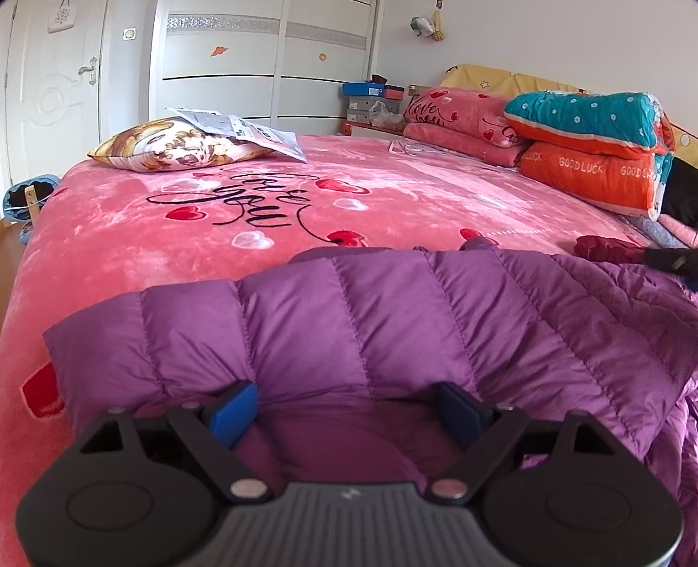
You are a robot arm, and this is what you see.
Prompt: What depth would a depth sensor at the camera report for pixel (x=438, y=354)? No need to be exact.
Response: 15 cm

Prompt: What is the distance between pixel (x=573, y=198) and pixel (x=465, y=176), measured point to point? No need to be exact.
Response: 52 cm

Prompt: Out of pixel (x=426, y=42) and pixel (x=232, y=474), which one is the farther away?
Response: pixel (x=426, y=42)

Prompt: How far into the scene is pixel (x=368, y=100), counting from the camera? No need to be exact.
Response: 222 cm

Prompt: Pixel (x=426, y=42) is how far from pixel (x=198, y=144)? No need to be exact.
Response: 216 cm

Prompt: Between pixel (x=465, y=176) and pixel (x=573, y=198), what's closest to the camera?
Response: pixel (x=465, y=176)

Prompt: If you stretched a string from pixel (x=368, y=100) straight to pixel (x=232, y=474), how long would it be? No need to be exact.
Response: 255 cm

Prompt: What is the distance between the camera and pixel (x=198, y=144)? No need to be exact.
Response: 56 cm

